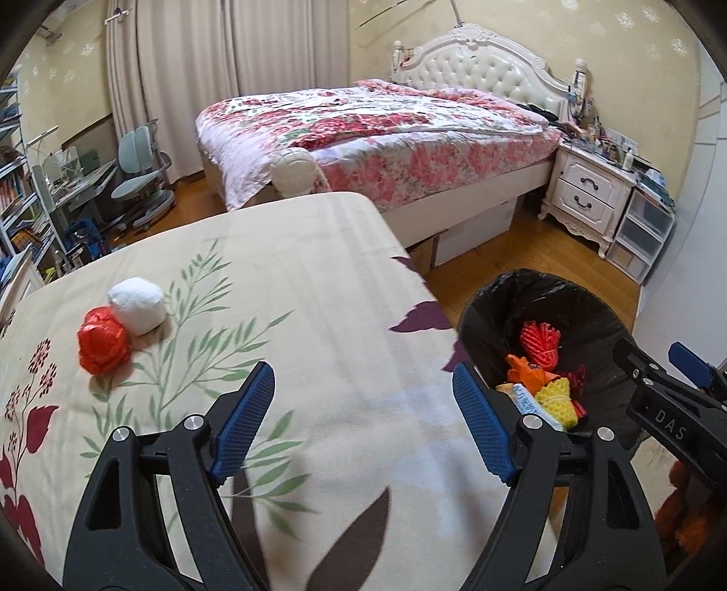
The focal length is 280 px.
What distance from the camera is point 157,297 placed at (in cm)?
17.0

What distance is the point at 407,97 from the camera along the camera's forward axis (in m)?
1.542

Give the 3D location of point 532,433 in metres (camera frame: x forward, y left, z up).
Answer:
(0.065, -0.050, -0.041)

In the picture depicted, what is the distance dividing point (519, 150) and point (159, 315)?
1328 mm

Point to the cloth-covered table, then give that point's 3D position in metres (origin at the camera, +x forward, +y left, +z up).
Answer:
[295,295], at (0.208, 0.053, -0.002)

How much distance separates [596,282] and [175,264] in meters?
1.682

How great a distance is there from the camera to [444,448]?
0.130 metres

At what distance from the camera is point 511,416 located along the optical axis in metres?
0.076

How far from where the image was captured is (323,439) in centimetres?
13.2

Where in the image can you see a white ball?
[136, 306]

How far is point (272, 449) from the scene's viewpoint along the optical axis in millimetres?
126

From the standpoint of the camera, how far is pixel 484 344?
29.4cm

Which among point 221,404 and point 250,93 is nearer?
point 221,404

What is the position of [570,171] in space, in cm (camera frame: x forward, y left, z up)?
(119.7, -120.7, 71.6)

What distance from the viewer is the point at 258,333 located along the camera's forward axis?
18.3 cm

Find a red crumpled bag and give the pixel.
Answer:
(102, 340)

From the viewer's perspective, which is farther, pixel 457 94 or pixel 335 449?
pixel 457 94

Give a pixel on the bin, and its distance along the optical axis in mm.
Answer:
(540, 295), 327 mm

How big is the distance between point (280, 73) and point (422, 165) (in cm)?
248.3

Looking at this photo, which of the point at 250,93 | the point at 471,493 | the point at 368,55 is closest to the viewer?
the point at 471,493

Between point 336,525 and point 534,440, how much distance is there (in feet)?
0.327

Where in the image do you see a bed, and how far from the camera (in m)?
(385, 137), 0.632 m
